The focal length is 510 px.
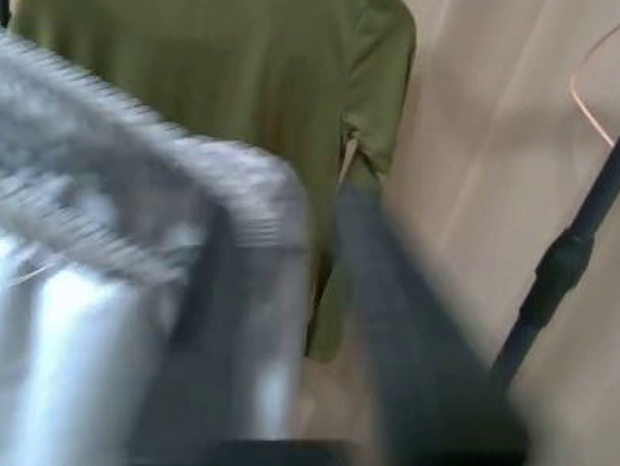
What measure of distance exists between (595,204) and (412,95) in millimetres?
272

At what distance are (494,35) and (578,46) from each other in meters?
0.08

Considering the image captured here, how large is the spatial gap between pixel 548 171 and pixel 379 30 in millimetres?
257

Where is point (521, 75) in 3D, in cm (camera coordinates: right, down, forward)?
(23.1, -17.5, 58.1)

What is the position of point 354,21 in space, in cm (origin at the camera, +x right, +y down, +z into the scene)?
(4.9, -23.9, 57.6)

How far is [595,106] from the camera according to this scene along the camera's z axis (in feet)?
1.90

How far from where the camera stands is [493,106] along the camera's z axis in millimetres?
605

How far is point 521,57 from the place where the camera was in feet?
1.88

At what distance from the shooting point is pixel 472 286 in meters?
0.73

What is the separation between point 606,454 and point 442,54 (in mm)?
629

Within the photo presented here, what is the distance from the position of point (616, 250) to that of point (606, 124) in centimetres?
15.8

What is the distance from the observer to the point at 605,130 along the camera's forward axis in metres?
0.59

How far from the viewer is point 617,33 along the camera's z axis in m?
0.54

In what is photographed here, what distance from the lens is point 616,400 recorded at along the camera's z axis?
75.0 centimetres

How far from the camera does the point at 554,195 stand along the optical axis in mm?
637

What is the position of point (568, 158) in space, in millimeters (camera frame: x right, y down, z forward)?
(294, -86, 612)

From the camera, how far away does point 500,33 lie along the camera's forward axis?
1.853 ft
